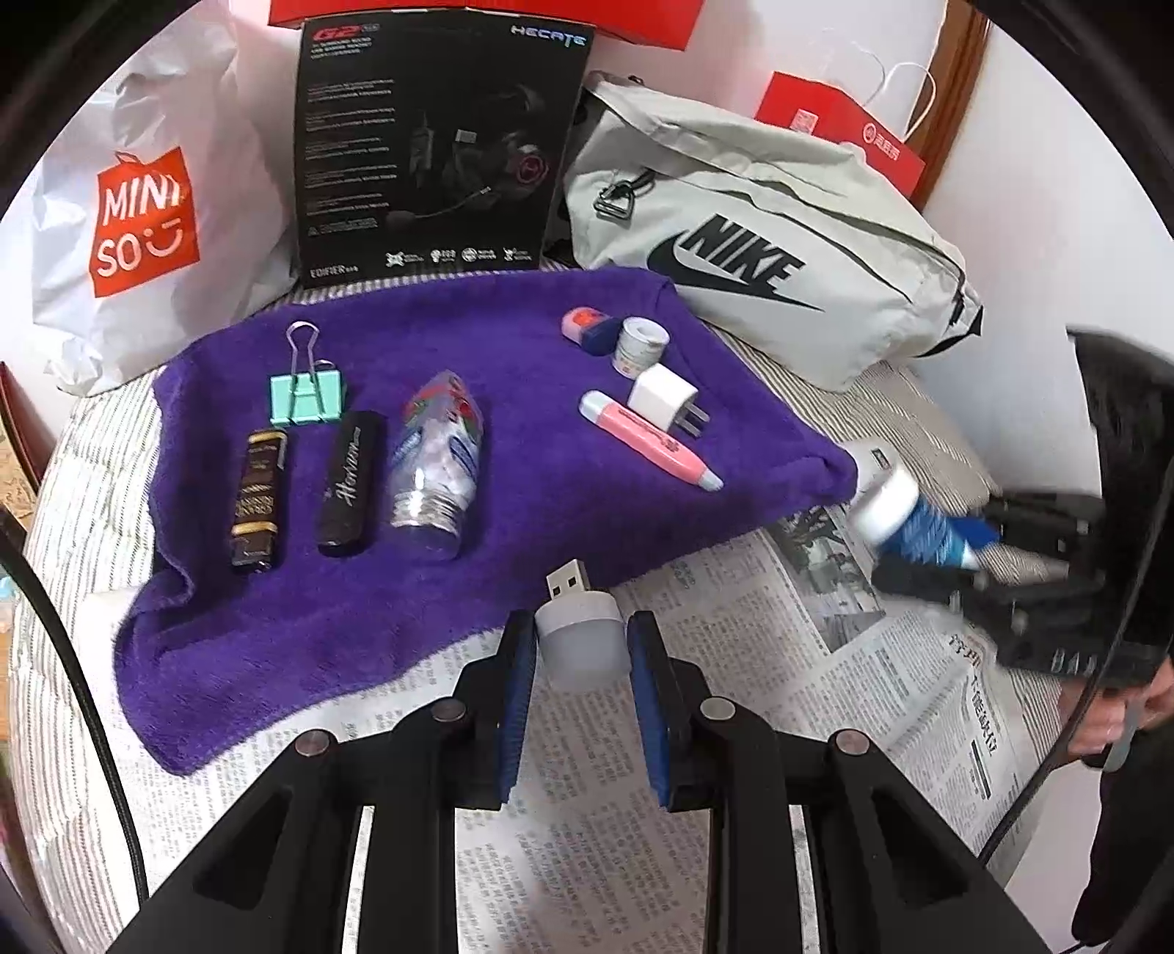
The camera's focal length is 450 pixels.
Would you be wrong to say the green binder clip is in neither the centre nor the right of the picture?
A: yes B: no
B
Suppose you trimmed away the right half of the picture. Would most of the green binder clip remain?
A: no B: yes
B
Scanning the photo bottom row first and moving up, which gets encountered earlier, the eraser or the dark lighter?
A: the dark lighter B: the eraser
A
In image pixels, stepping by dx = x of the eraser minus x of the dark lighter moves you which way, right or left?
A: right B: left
A
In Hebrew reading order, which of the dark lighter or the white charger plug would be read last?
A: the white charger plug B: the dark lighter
B
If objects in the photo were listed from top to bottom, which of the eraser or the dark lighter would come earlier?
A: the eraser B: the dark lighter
A
